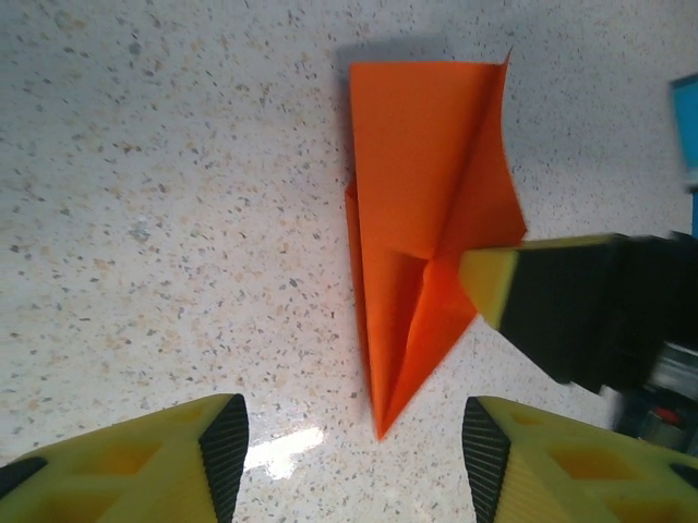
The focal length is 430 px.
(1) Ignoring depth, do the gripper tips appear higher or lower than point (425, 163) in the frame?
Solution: lower
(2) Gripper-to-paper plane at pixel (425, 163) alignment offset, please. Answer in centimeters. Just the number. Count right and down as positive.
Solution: (+3.7, -1.6)
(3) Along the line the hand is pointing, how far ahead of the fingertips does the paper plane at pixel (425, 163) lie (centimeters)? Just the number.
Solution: 15.8
